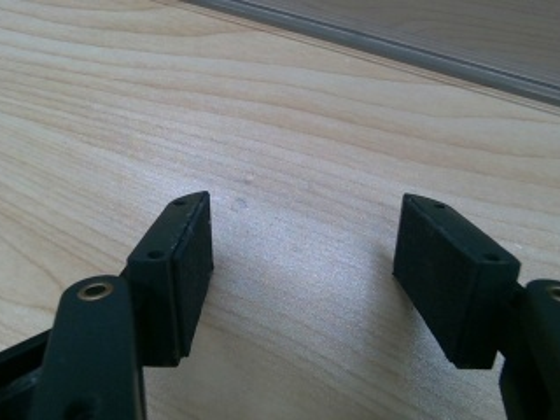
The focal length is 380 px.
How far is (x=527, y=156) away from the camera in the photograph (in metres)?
0.13

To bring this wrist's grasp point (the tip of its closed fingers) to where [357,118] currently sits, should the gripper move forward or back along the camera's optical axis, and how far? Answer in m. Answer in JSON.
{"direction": "forward", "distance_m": 0.027}

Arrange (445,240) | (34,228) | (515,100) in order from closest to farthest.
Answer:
(445,240), (34,228), (515,100)

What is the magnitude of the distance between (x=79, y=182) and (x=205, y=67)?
66 mm

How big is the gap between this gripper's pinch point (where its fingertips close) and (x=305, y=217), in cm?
0.8

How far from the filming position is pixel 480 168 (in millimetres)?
130

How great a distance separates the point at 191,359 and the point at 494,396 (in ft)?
0.26

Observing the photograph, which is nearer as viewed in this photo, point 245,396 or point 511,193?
point 245,396

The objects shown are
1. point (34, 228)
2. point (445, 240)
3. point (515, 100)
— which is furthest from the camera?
point (515, 100)

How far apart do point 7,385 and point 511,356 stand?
8.4 centimetres

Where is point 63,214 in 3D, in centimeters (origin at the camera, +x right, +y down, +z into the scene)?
(-6.8, 0.1, 11.9)

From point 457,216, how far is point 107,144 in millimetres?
113

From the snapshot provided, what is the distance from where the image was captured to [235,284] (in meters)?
0.11

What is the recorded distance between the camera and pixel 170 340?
7.0 centimetres

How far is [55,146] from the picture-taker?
131 millimetres

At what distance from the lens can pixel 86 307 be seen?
6.0cm

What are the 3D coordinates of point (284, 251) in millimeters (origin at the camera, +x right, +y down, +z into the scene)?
(1, 12, 114)

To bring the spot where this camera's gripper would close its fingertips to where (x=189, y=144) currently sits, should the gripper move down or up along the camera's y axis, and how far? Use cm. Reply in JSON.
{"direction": "up", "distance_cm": 2.9}

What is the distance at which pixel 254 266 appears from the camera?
0.11 m

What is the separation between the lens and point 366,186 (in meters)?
0.13

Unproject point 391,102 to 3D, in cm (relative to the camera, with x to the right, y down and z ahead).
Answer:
(4.2, -4.0, 14.3)

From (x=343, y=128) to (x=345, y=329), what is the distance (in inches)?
2.77

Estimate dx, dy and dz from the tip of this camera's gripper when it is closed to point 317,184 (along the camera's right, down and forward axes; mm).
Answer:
(5, -15, 13)

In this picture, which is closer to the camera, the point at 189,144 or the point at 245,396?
the point at 245,396

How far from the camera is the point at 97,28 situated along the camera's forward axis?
0.529 ft

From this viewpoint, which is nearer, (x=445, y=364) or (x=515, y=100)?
(x=445, y=364)
